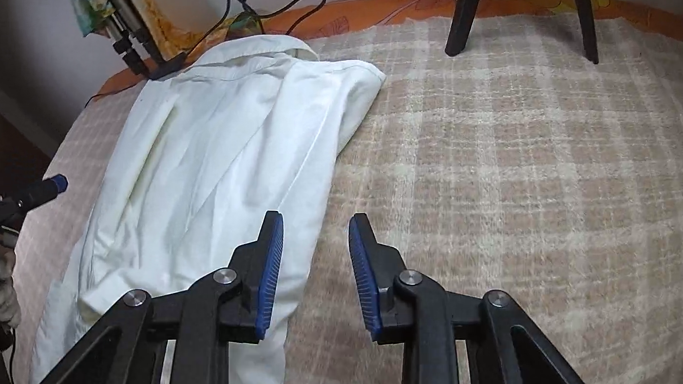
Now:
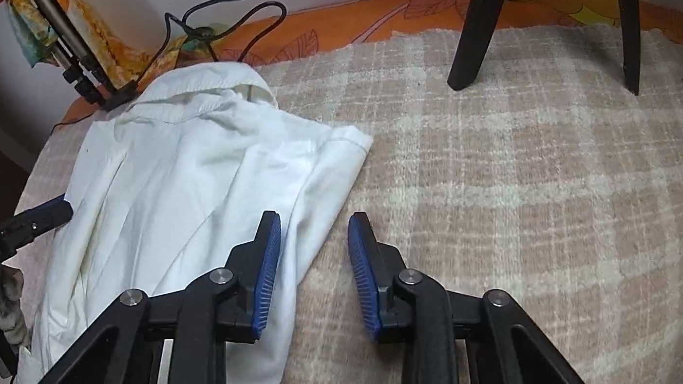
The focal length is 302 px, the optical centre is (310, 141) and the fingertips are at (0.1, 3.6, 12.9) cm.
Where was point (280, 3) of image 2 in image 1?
out of view
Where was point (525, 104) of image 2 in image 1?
[500, 64]
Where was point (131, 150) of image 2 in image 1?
[189, 100]
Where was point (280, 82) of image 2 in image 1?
[320, 50]
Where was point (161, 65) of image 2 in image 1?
[209, 41]
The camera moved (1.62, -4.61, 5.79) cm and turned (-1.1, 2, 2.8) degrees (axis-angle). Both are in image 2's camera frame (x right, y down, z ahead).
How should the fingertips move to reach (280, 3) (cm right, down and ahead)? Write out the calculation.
In image 1: out of view, so can't triangulate
Estimated depth ~ 26.0 cm
Right of the camera ~ -2.8 cm
Down from the camera ~ -12.9 cm
Offset = (right, down, depth) - fingertips = (-2.8, -12.9, 26.0) - (0.1, 3.6, 12.9) = (-2.9, -16.5, 13.1) cm
Would closing now pinch that exact spot? no
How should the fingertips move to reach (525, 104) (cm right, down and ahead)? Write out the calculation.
In image 1: (500, 64)
Lens distortion: too large to triangulate
Estimated depth ~ 12.5 cm
Right of the camera ~ 11.0 cm
Down from the camera ~ -1.9 cm
Offset = (right, down, depth) - fingertips = (11.0, -1.9, 12.5) - (0.1, 3.6, 12.9) = (10.9, -5.5, -0.4) cm
Would closing now pinch that exact spot? no
